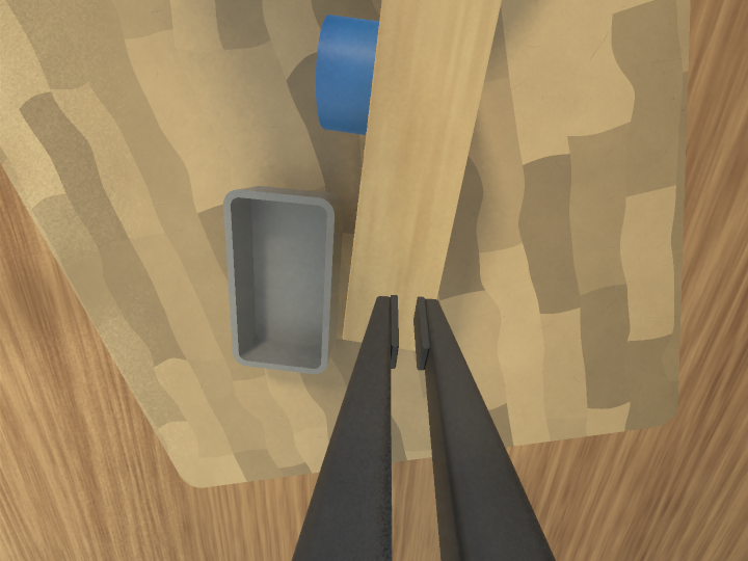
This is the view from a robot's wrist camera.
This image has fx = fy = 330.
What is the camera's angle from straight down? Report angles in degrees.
20 degrees

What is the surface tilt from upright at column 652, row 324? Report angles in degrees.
90 degrees

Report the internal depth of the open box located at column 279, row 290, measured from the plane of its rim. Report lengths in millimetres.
29 millimetres

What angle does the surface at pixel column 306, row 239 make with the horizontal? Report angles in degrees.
0 degrees

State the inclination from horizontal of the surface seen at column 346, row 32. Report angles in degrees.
34 degrees

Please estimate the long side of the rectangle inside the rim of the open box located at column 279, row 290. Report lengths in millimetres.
113 millimetres

